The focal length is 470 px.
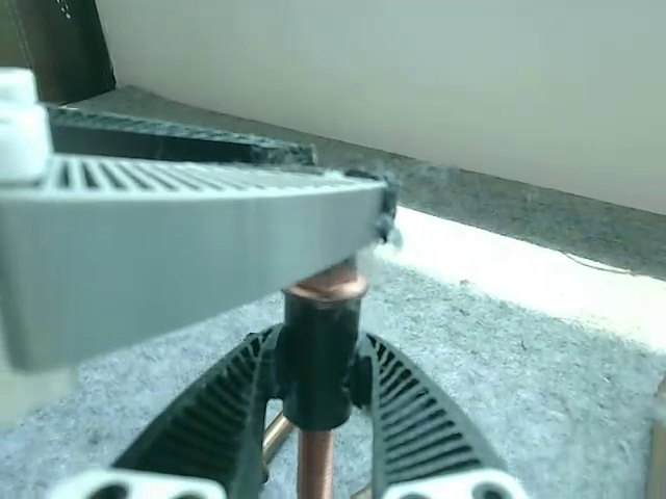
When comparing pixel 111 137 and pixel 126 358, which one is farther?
pixel 126 358

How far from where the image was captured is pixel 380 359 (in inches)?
4.41

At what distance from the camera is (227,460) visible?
3.23 inches

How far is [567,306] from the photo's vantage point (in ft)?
1.010

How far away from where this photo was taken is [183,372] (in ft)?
0.859

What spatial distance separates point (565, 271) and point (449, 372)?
0.136m

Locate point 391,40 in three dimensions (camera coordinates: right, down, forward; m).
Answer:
(0.045, -0.203, 0.453)

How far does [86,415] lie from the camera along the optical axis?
239 mm

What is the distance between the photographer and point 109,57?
68.6 cm

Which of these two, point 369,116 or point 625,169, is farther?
point 369,116

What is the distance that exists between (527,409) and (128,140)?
227mm

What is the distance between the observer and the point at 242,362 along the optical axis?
0.106m

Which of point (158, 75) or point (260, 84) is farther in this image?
point (158, 75)

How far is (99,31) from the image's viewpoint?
0.663 metres

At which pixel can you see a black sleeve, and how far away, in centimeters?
[311,373], 10.9 centimeters

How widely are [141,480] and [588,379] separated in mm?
252

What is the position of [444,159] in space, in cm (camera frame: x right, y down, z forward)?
(10.3, -9.4, 48.5)

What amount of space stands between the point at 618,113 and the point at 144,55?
0.583 meters
